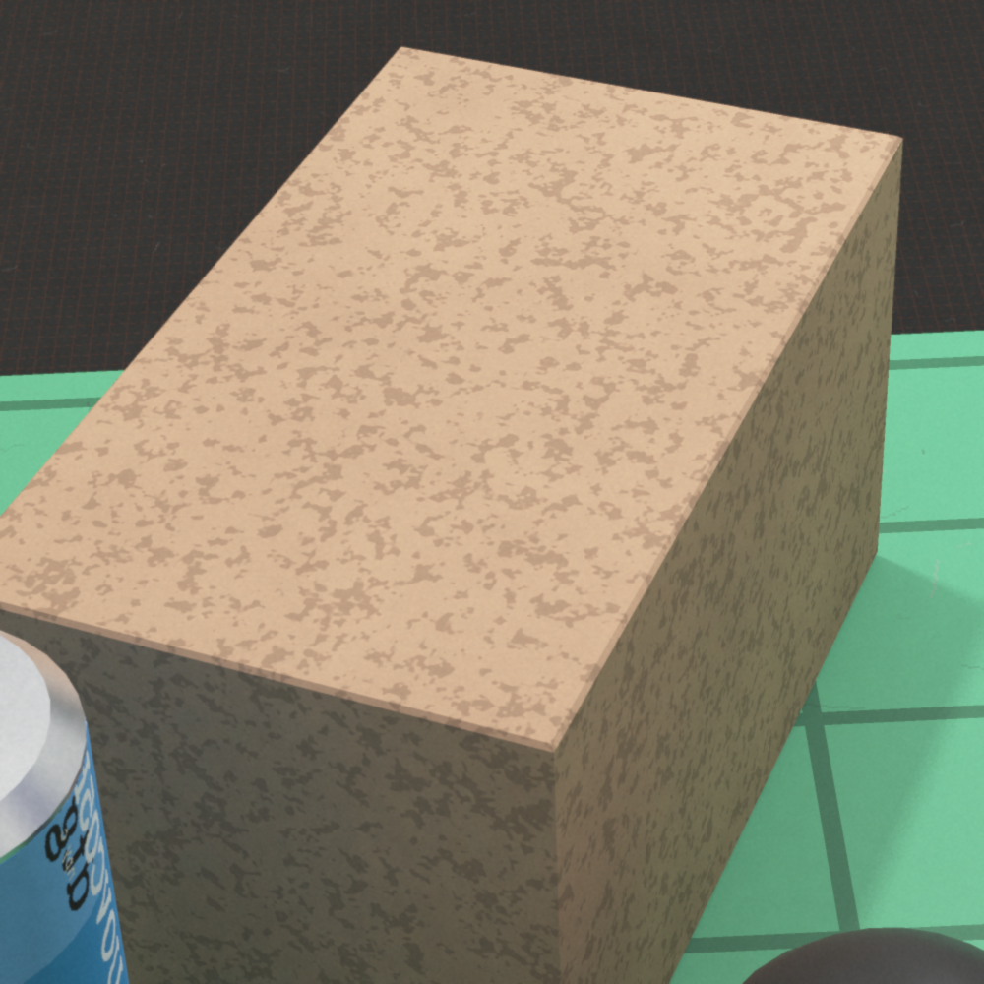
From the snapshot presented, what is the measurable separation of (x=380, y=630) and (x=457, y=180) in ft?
0.407

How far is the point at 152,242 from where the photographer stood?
6.352 ft

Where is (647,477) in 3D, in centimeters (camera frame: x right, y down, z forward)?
(2.4, -0.2, 46.1)

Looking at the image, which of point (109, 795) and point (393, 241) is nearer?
point (109, 795)

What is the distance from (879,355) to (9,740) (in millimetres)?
241

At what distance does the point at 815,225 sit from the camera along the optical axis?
1.692 ft

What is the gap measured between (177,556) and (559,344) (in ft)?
0.261

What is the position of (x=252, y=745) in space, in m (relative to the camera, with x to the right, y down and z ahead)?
(-0.036, 0.038, 0.439)

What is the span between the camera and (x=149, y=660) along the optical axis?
43.6 centimetres

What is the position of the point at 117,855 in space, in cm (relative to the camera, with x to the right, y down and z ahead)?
(-6.0, 5.8, 46.8)

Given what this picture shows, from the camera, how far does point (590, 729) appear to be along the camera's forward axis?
1.408 feet

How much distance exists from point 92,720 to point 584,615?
0.078 m

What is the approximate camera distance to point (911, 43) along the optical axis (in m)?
2.106

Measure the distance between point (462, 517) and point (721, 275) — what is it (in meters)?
0.078

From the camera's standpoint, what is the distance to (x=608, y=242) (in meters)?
0.514

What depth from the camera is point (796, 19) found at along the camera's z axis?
2.140 metres

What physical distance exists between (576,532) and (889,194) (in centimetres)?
12.2

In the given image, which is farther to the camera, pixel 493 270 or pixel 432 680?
pixel 493 270

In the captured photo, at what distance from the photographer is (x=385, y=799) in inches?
17.09

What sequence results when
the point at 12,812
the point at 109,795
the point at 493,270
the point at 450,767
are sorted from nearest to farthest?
1. the point at 12,812
2. the point at 450,767
3. the point at 109,795
4. the point at 493,270

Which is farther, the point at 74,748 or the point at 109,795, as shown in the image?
the point at 109,795

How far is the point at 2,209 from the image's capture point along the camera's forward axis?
197.4 cm

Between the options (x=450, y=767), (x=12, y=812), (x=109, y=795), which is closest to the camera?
(x=12, y=812)
